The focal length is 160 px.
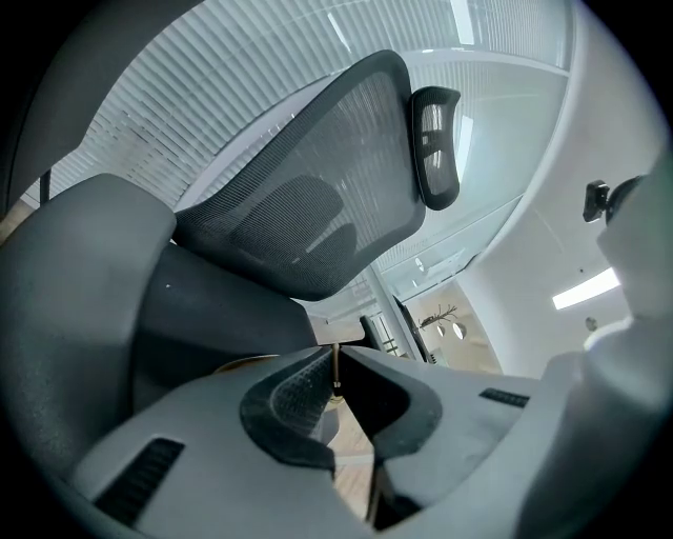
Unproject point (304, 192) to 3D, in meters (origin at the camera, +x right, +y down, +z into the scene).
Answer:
(-0.056, -0.140, 0.268)

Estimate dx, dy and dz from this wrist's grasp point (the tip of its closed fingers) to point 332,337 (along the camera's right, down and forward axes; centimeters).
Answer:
(-3.6, 72.0, 160.8)

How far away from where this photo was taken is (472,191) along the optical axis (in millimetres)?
671

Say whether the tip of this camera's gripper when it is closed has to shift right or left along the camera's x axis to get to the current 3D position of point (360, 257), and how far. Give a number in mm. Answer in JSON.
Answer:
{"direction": "right", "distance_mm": 69}

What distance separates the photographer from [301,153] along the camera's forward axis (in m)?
0.22

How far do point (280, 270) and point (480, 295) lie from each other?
3.62 meters

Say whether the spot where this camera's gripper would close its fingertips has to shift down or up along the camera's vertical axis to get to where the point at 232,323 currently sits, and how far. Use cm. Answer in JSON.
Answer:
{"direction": "down", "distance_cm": 5.7}

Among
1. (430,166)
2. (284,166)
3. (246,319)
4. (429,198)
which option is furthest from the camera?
(429,198)

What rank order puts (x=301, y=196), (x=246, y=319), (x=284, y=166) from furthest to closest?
(x=246, y=319) > (x=301, y=196) > (x=284, y=166)

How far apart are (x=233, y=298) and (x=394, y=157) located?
1.616 ft

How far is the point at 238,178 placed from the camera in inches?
7.36

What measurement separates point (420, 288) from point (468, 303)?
124.9 cm

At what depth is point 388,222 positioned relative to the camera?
451 millimetres

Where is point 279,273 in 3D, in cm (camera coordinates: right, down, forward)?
(-14.5, 1.0, 39.6)

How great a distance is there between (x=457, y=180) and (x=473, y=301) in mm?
3224

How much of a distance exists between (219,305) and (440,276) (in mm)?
2793

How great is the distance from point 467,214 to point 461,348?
4.42 meters

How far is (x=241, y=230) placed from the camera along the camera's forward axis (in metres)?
0.26

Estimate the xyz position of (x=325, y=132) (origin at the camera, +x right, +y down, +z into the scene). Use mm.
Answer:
(-17, -232, 218)

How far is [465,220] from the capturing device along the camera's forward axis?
0.93 m

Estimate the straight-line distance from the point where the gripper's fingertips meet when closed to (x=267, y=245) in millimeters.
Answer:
273

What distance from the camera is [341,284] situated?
52.7 centimetres

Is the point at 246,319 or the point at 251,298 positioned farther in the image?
the point at 251,298

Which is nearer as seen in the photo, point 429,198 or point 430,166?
point 430,166

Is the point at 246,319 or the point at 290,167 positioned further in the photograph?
the point at 246,319

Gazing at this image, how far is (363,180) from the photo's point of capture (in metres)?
0.32

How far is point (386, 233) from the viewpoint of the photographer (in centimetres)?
47.6
